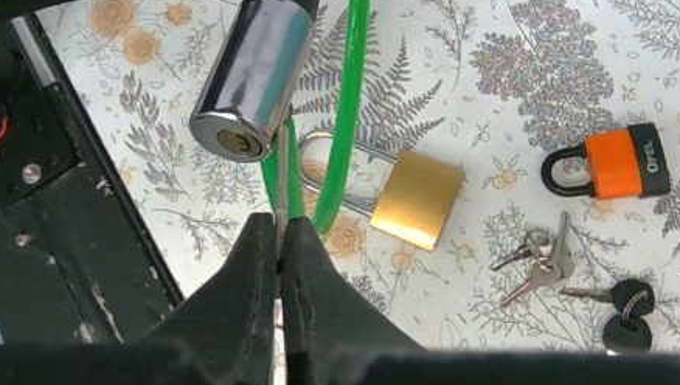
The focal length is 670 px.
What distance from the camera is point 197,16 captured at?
505 millimetres

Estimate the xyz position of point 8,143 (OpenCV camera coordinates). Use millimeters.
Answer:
(-254, -37, 492)

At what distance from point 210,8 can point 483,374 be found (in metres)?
0.506

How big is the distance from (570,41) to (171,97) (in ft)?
0.949

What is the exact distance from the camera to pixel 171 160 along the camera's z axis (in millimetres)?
484

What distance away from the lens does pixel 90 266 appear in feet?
1.554

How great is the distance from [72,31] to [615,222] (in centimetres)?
42.2

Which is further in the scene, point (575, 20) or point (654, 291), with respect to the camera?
point (575, 20)

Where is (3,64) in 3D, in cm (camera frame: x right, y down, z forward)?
(-25.1, -9.5, 47.5)

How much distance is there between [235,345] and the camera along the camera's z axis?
0.258 ft

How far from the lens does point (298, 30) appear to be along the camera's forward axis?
0.554 ft

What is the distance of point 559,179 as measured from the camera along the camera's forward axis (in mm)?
456

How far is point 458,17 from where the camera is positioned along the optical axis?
48.5cm

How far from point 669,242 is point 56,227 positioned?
16.42 inches

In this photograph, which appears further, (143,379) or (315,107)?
(315,107)

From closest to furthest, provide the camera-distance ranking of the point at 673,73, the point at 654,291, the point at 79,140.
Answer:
the point at 654,291, the point at 673,73, the point at 79,140

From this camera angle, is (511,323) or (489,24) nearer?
(511,323)

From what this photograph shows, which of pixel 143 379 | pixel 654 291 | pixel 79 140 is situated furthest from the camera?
pixel 79 140

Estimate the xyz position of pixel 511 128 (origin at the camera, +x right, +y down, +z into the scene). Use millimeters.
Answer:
(115, -45, 466)

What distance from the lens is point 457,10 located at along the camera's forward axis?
48.6 cm

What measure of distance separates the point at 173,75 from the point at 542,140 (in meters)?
0.270

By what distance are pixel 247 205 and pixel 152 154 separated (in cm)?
8.3

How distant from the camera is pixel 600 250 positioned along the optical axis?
0.445 metres
